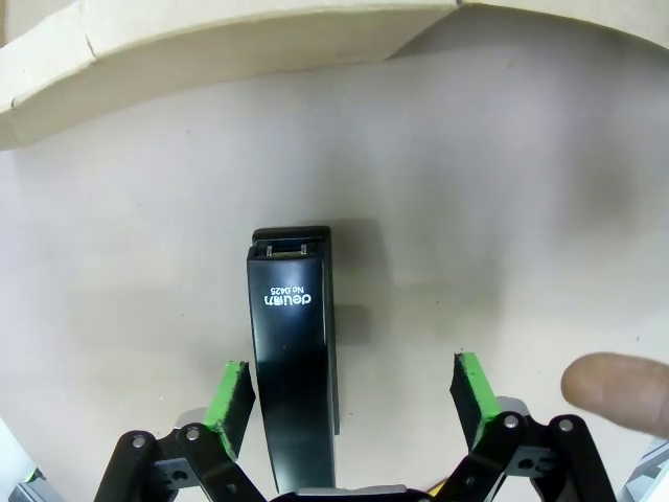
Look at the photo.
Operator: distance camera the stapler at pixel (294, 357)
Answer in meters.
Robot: 0.132 meters.
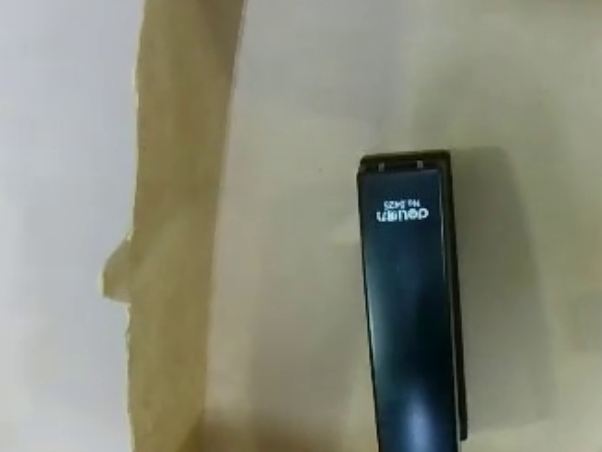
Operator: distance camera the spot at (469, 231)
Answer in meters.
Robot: 0.242 meters.
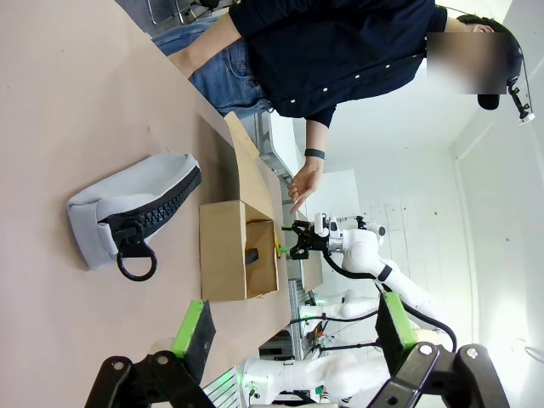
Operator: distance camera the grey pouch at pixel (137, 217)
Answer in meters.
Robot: 0.281 meters.
